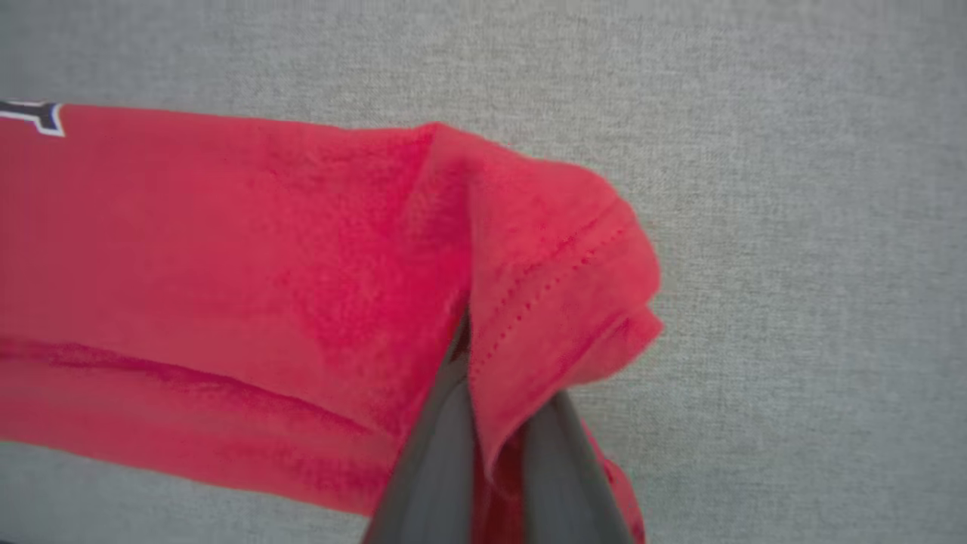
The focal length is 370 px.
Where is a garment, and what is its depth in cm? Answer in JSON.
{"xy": [250, 259], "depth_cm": 13.2}
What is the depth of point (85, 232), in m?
0.14
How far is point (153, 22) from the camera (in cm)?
13.8
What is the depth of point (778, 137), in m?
0.12
